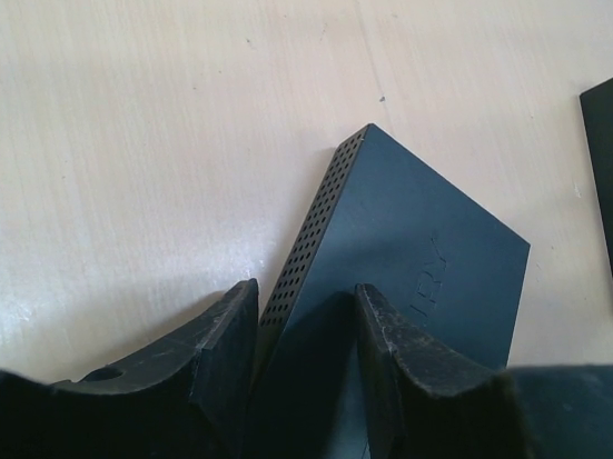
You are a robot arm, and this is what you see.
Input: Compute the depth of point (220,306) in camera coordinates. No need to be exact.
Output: Roughly 5in from the viewpoint.
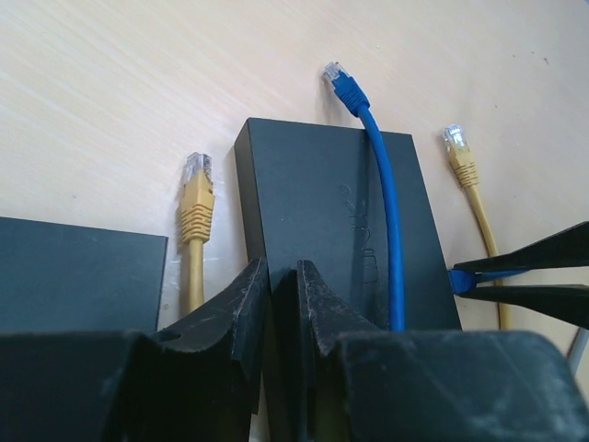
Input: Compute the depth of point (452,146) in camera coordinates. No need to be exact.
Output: Roughly 9in from the viewpoint.
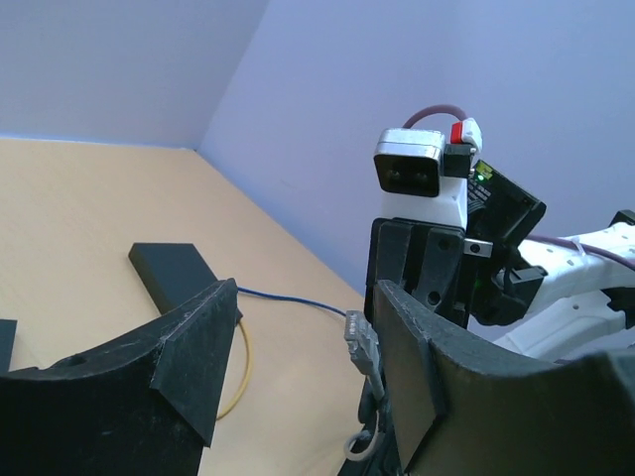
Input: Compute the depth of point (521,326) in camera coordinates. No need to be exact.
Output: Roughly 20in from the viewpoint.
